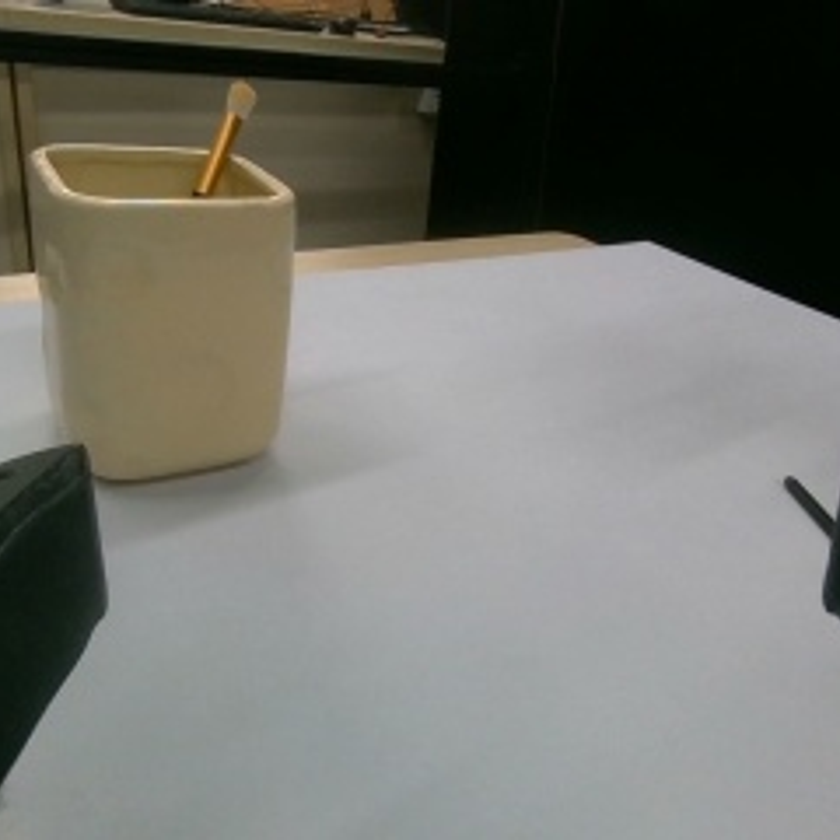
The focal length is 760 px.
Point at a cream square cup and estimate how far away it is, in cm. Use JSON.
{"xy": [162, 264], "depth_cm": 24.8}
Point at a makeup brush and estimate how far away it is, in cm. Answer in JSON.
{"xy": [243, 96], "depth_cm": 30.9}
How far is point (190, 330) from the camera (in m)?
0.26
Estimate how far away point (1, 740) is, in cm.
6.7
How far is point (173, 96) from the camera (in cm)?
149.6
